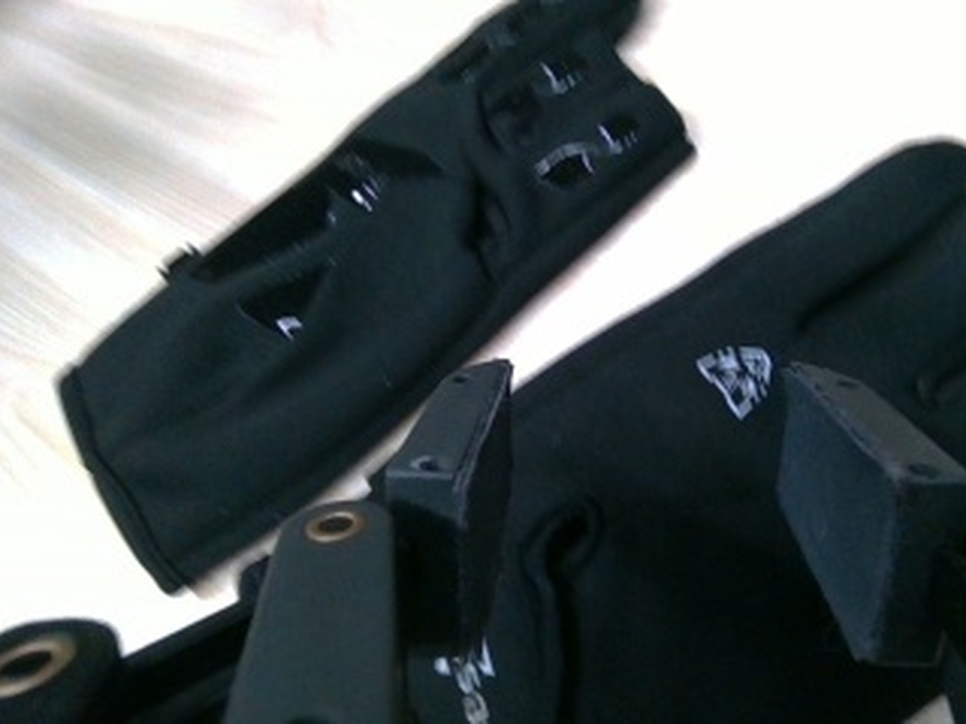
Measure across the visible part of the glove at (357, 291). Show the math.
Actual size ≈ 17.8 cm
Edges: (101, 490), (633, 78)
Size in pixels = √((633 - 101)² + (490 - 78)²) = 673 px
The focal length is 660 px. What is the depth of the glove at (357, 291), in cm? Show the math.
Distance = focal length × actual size / size in pixels = 660 × 17.8 / 673 = 17.5 cm
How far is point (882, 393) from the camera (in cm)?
12.5
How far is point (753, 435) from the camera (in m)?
0.127
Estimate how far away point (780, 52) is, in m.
0.193
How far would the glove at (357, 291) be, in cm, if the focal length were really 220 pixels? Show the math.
Distance = focal length × actual size / size in pixels = 220 × 17.8 / 673 = 5.8 cm
